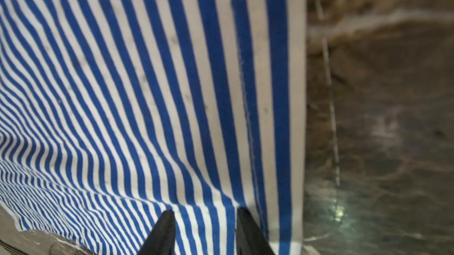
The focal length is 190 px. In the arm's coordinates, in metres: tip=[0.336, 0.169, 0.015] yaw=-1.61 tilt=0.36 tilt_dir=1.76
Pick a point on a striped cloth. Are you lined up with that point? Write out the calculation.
Striped cloth: pixel (116, 56)
Where the gripper would land: (211, 206)
Gap right in the picture: about -0.042 m
Gap up in the picture: about 0.069 m
Picture right, in the arm's axes = (cos(yaw), sin(yaw)) = (cos(-1.61), sin(-1.61)) = (-0.039, -0.999)
Picture up, in the arm's axes = (-sin(yaw), cos(yaw)) = (0.999, -0.039)
Move = gap right * picture right + gap up * picture up = -0.042 * (-0.039, -0.999) + 0.069 * (0.999, -0.039) = (0.071, 0.039) m
New position = tip + move = (0.336, 0.169) + (0.071, 0.039) = (0.407, 0.208) m
Distance to move = sqrt(0.071^2 + 0.039^2) = 0.081 m
Lined up (within 0.02 m)? 0.081 >= 0.02, so no
